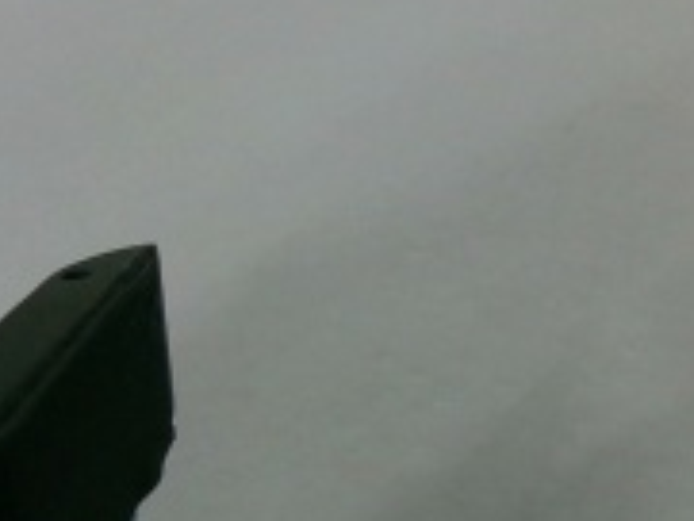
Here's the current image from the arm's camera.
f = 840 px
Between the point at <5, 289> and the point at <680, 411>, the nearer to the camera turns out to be the point at <680, 411>.
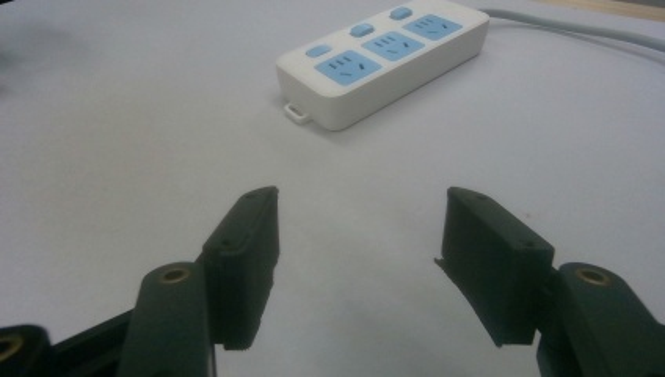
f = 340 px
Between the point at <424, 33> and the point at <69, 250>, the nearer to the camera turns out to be the point at <69, 250>.
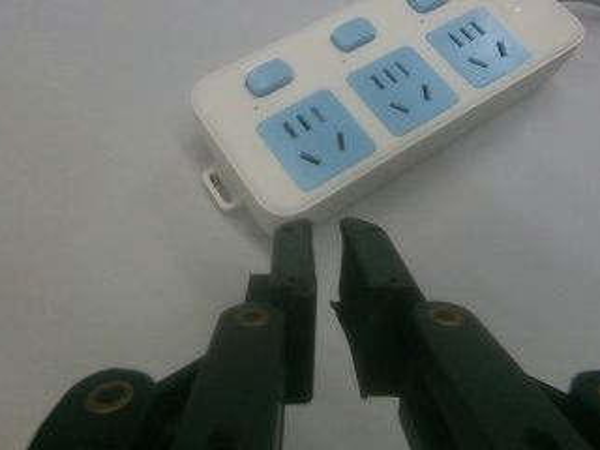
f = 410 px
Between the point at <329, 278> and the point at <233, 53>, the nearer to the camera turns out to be the point at <329, 278>.
